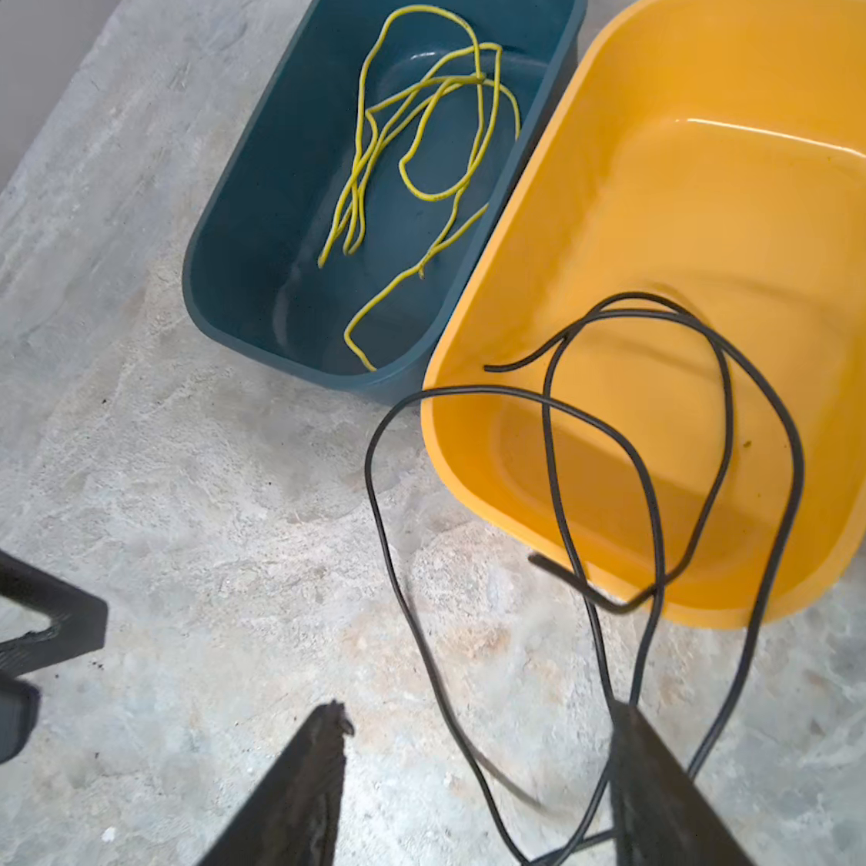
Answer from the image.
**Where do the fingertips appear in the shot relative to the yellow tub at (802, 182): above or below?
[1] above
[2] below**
[2]

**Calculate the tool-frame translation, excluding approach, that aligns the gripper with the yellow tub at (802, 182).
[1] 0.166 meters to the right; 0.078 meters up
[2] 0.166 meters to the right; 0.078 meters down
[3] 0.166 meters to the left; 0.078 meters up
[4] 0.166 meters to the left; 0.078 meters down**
[1]

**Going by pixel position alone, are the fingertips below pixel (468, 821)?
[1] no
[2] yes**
[1]

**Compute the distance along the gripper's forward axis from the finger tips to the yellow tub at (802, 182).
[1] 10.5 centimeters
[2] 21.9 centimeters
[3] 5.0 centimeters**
[2]

